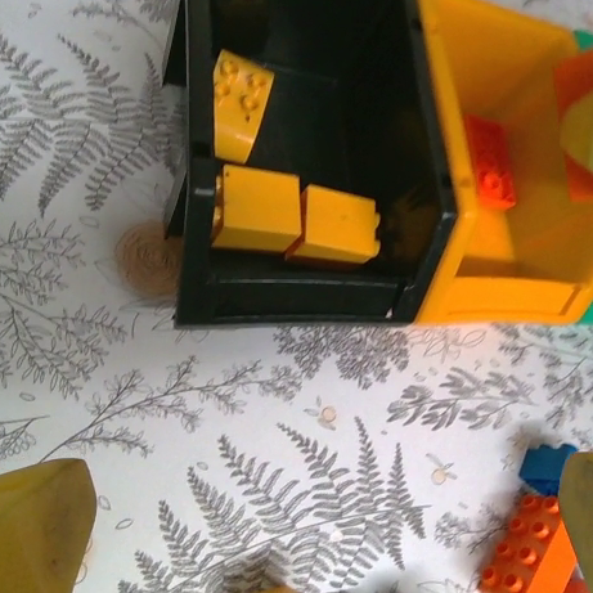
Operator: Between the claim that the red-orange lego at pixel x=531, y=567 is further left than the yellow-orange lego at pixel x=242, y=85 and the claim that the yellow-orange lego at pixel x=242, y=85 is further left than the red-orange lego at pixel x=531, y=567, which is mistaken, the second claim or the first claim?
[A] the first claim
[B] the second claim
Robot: A
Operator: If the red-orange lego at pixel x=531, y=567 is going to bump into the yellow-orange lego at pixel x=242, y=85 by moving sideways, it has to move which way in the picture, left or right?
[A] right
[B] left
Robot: B
